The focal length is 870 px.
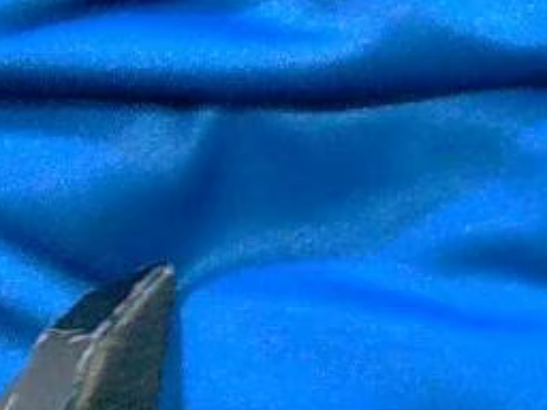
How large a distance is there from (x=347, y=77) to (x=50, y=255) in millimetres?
44

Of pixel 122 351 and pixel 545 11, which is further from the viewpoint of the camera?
pixel 545 11

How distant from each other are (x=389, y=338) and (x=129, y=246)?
3.5 centimetres

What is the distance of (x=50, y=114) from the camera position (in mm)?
113

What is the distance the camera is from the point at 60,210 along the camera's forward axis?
0.110m

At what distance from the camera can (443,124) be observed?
0.385 feet

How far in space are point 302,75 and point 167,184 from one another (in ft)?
0.073

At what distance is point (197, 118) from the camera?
115 mm

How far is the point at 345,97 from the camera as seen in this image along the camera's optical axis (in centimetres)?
11.5

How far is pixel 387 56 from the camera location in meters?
0.113

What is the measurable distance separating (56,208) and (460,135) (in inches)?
2.10

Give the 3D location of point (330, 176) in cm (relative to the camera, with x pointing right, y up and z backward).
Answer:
(0.7, 0.4, -11.2)

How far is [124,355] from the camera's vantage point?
3.63 inches

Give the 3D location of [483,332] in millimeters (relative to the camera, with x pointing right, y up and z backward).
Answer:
(25, -15, -105)

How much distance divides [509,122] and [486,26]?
1.4 cm

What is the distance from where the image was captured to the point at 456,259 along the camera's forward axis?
11.1 cm

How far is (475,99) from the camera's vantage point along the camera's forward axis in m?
0.118

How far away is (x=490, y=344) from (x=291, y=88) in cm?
4.1

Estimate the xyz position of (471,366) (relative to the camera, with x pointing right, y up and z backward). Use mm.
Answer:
(23, -19, -101)
